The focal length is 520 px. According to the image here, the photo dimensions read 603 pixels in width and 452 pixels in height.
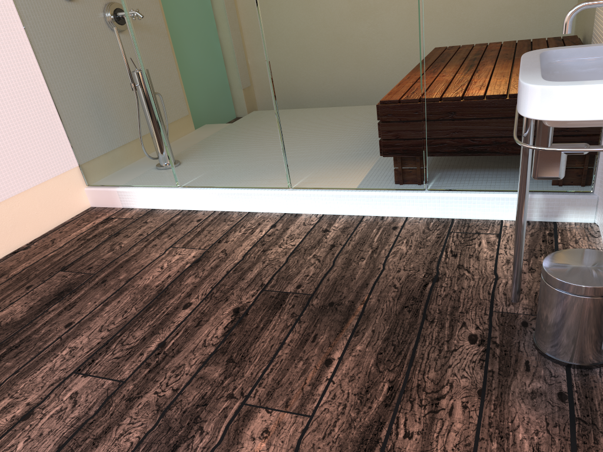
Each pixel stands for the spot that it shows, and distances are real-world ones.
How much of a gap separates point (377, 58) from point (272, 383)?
1.42 m

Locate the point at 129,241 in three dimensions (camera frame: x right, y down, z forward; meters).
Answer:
(-0.88, -0.03, 2.67)

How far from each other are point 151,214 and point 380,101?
4.80ft

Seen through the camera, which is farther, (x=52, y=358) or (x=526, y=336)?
(x=52, y=358)

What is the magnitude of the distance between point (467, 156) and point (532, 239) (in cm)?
45

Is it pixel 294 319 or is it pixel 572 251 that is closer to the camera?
pixel 572 251

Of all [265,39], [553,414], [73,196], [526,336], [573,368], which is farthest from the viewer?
[73,196]

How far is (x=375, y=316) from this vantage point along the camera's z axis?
1810 mm

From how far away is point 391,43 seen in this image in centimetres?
216

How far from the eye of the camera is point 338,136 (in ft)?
8.00

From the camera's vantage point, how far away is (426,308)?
1.81 m

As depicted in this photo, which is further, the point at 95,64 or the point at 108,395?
the point at 95,64

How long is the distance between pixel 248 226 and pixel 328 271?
67 centimetres

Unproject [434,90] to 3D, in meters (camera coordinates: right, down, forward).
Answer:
(0.56, -0.66, 2.18)

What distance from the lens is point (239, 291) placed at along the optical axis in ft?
6.82

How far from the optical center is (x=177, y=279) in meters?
2.24

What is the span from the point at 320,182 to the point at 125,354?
4.17ft

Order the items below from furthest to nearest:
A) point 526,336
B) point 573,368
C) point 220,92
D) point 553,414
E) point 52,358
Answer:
point 220,92, point 52,358, point 526,336, point 573,368, point 553,414

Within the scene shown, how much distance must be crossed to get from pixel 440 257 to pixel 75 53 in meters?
2.12

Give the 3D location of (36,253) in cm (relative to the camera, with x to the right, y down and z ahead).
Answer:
(-137, 3, 269)

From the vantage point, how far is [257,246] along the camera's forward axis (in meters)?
2.42

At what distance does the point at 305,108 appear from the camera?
2428 mm

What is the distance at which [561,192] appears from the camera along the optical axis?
2230 millimetres
